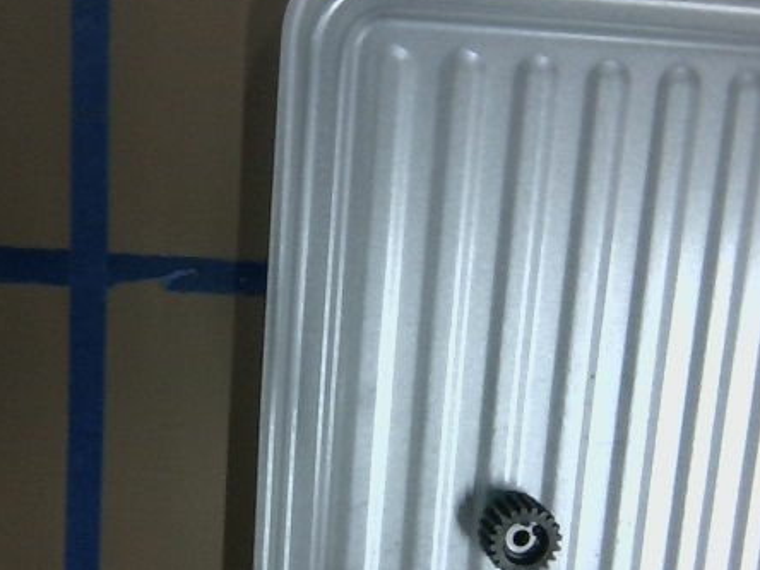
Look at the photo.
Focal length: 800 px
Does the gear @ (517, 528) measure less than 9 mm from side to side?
No.
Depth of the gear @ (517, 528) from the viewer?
22.6 cm.
